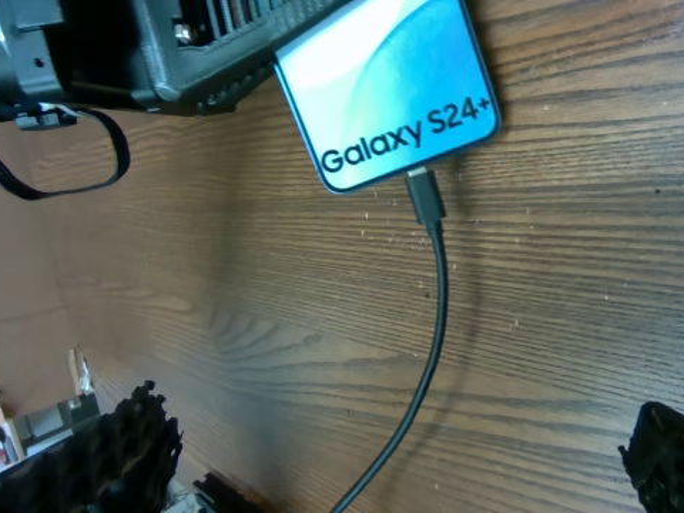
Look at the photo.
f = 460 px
Compared with the jaws, is the phone on the left or the right? Answer in JSON.

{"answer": "left"}

Please estimate how far the phone lies ahead of the gripper tips along its pointing axis. [mm] No need to be exact. Answer in JSON.

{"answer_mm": 122}

